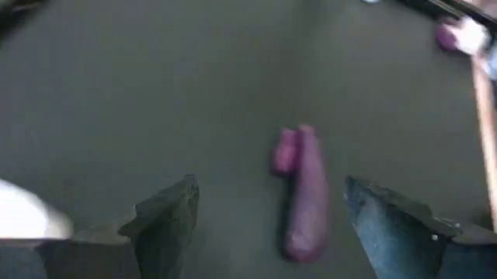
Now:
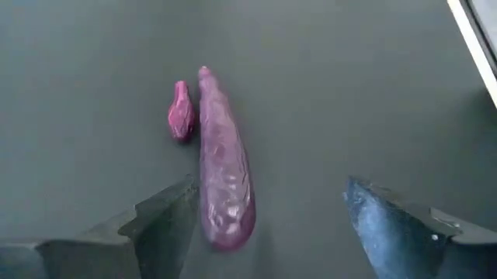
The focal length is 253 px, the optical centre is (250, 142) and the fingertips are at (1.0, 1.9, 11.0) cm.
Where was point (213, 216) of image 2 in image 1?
[294, 236]
